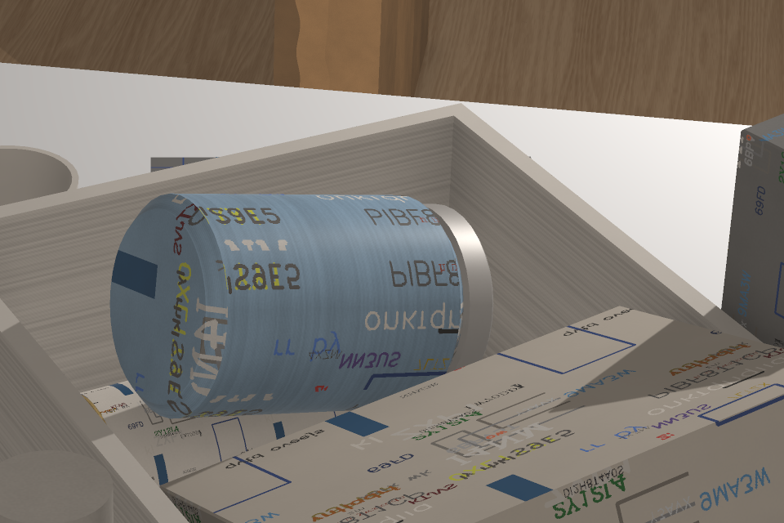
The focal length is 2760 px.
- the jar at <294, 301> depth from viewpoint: 104 cm
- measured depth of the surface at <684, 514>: 94 cm
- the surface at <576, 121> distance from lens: 150 cm
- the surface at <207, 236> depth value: 103 cm
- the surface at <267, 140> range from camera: 146 cm
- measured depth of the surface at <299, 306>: 104 cm
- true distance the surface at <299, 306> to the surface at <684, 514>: 18 cm
